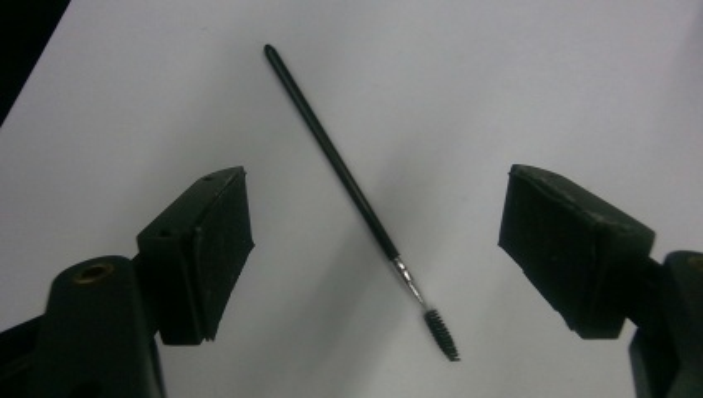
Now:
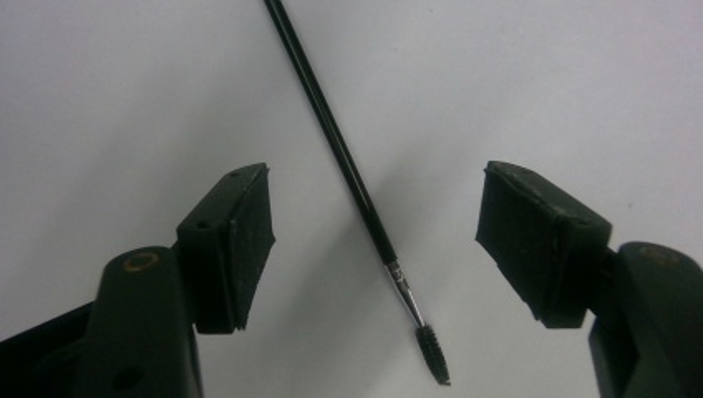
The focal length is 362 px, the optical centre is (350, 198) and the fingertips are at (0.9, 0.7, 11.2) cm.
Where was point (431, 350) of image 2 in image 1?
[439, 331]
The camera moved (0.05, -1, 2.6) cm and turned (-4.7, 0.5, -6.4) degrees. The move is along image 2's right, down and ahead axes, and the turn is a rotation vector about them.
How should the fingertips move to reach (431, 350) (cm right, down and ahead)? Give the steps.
Match in image 1: (439, 331)
Lens distortion: small
Corrected for the turn = (439, 331) rotated by (4.7, -0.5, 6.4) degrees = (420, 307)
Shift in y = 307 - 350 = -43 px
Pixels from centre = 307 - 198 = 109 px
Depth = (focal length * move down - pixels from centre * move ahead) / shift = (362 * (-1) - 109 * 2.6) / (-43) = (-362 - 283.4) / (-43) = -645.4 / (-43) = 15.0 cm
Right of the camera = (x - centre x) * depth / focal length = (431 - 350) * 15.0 / 362 = 3.4 cm
Down from the camera = (y - centre y) * depth / focal length = (350 - 198) * 15.0 / 362 = 6.3 cm
From the fingertips = (right, down, depth) - fingertips = (3.4, 6.3, 15.0) - (0.9, 0.7, 11.2) = (2.5, 5.6, 3.8) cm
Between the fingers? no
